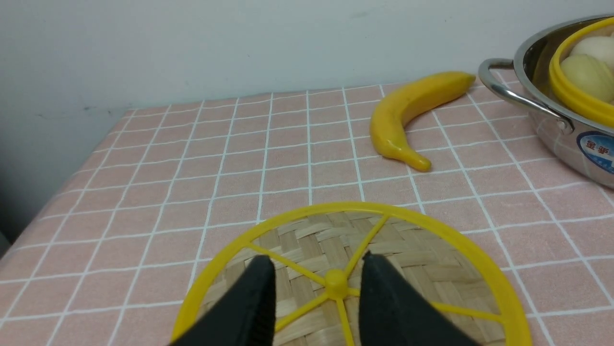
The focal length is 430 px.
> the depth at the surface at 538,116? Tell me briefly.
Depth: 35.2 centimetres.
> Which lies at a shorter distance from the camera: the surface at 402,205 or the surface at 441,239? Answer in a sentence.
The surface at 441,239 is in front.
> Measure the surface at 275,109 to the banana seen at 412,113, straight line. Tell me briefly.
Approximately 16.4 centimetres.
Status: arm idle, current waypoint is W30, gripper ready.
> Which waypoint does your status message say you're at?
The status message says the current waypoint is W30.
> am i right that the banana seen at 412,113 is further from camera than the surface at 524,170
yes
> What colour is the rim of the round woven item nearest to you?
Yellow
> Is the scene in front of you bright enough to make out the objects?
Yes, the scene is lit well enough to see the objects clearly.
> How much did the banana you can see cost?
I can't tell what the banana cost from a photo.
